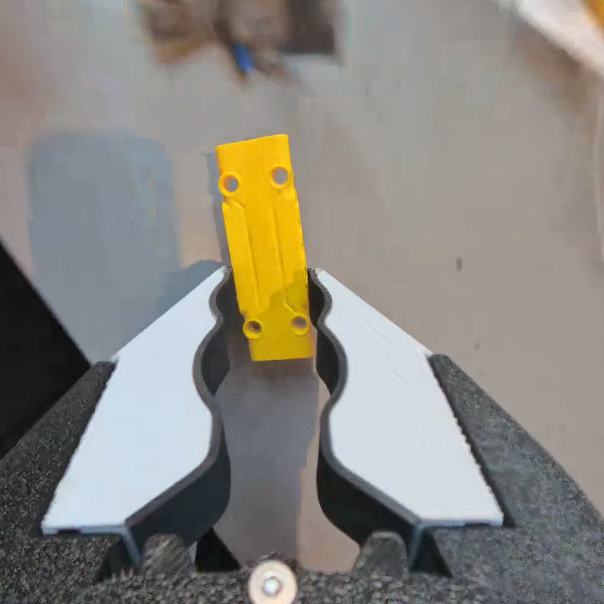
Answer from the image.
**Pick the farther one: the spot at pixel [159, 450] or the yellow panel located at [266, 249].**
The yellow panel located at [266, 249]

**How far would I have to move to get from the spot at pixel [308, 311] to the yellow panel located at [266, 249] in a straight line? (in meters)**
Around 0.025 meters

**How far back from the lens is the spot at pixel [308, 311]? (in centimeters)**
Around 14.1 centimeters

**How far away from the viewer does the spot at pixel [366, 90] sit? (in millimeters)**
Around 166 millimeters

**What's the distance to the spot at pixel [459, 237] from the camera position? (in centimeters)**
Around 18.0 centimeters

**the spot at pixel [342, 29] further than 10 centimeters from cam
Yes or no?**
Yes

